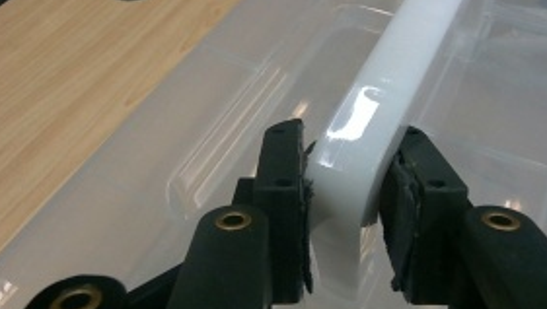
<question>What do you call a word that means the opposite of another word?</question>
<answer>An antonym</answer>
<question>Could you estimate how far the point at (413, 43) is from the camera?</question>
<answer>approx. 122 mm</answer>
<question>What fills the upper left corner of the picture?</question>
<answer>A light wood-grain surface</answer>
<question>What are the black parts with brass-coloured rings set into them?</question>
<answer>Parts of a robot gripper</answer>
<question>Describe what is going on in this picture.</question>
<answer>Two black gripper fingers are on either side of a long, glossy white object. Beneath them is a clear plastic surface with moulded ridges, which looks like a container or lid. A light wood-grain surface shows at the upper left.</answer>
